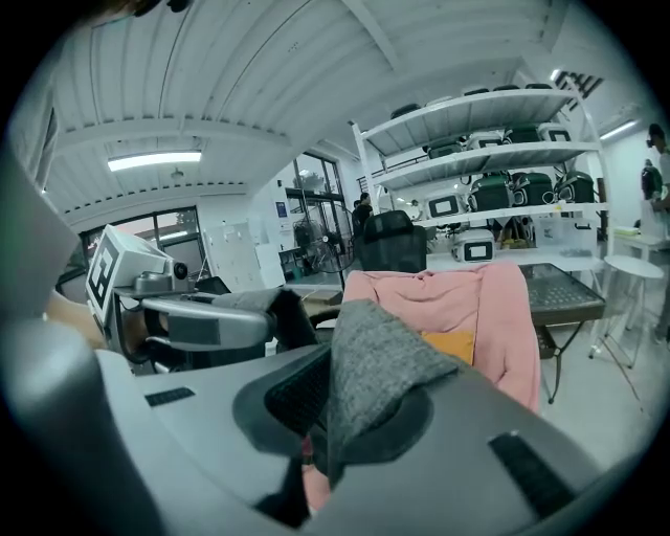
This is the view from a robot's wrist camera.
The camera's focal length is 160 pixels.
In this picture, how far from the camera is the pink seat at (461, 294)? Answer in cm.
44.1 cm

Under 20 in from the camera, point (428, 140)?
Nope

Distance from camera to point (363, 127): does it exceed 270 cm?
Yep

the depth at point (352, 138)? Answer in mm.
5280 mm

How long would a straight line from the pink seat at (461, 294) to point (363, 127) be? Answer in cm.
607.9 cm

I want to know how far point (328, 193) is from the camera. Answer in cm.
617.2 cm

